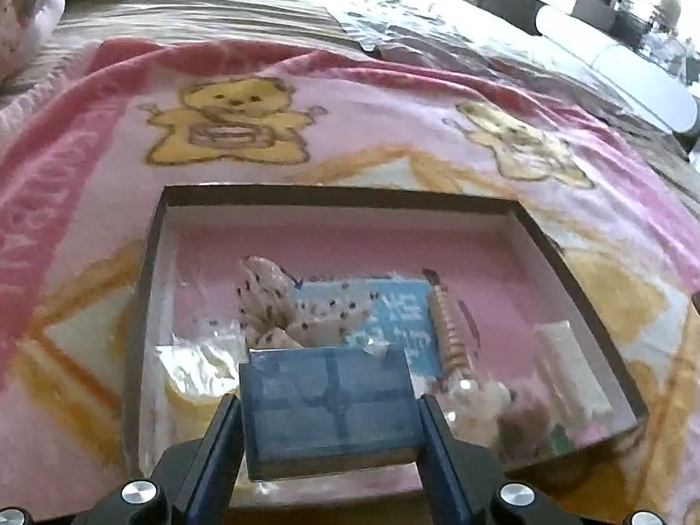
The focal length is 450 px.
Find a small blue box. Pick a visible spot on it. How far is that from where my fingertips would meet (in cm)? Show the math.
Where the fingertips would meet: pixel (324, 417), depth ≈ 13.1 cm
Small blue box: pixel (320, 409), depth ≈ 10.4 cm
Ahead = object depth - fingertip depth = 10.4 - 13.1 = -2.7 cm
Right of the fingertips ≈ -0.1 cm
Down from the fingertips ≈ -0.9 cm
Total distance = sqrt(ahead^2 + right^2 + down^2) = sqrt((-2.7)^2 + (-0.1)^2 + (-0.9)^2) = 2.8 cm
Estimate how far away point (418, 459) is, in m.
0.11
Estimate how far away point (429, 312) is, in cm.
30.7
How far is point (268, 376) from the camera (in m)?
0.11
